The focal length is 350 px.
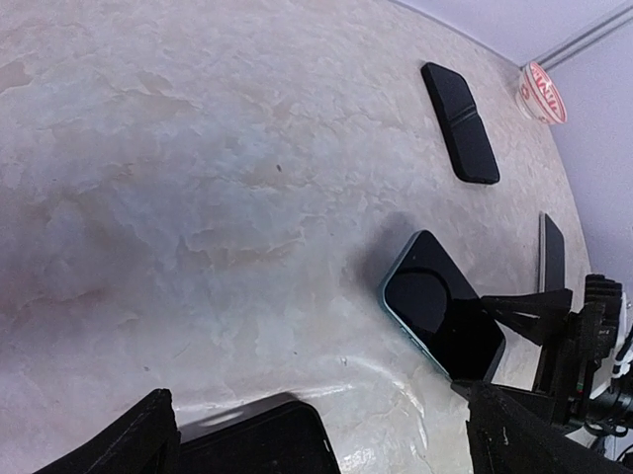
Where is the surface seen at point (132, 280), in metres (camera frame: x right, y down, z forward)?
(-0.102, 0.024, 0.174)

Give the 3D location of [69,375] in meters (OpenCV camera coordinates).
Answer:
(-0.131, 0.073, 0.143)

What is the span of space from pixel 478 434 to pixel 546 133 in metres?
0.636

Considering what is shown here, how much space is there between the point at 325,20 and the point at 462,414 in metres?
0.398

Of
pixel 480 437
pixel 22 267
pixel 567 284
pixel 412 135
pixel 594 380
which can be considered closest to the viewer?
pixel 480 437

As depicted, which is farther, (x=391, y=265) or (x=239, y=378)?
(x=391, y=265)

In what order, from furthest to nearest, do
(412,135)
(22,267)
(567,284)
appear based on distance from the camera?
1. (567,284)
2. (412,135)
3. (22,267)

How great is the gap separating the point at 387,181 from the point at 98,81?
234 mm

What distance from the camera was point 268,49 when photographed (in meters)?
0.262

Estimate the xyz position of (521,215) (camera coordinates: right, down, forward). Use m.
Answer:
(0.257, -0.028, 0.389)

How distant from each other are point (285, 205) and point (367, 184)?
0.075 meters

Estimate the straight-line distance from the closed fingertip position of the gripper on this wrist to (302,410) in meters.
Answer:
0.115

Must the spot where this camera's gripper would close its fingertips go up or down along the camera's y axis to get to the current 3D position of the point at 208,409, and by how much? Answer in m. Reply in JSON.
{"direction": "down", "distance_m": 0.046}

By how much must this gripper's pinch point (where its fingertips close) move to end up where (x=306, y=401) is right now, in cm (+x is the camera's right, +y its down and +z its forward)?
(-0.8, 5.2, 10.8)

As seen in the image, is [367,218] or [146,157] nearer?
[146,157]

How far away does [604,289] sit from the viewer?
14.6 cm

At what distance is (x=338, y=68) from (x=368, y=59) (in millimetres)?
48

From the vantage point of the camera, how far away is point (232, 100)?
23.3 centimetres

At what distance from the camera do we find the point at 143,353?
167 millimetres

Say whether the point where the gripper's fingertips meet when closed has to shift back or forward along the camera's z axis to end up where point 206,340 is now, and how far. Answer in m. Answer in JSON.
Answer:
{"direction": "forward", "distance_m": 0.091}

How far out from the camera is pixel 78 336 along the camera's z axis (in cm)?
15.1

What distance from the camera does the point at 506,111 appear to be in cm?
45.6

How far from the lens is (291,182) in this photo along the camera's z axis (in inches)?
9.41

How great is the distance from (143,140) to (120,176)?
2.8 cm

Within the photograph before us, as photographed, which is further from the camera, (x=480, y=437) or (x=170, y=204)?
(x=170, y=204)

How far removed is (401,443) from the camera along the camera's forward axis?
226 mm

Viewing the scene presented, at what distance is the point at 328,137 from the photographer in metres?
0.266
